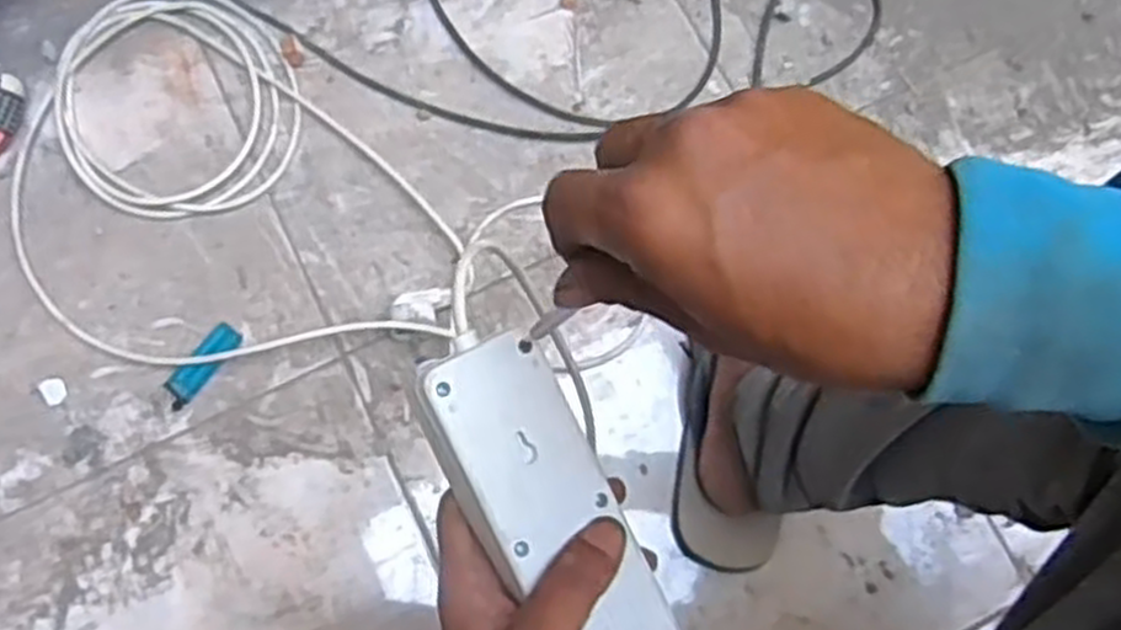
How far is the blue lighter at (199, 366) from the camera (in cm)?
77.1
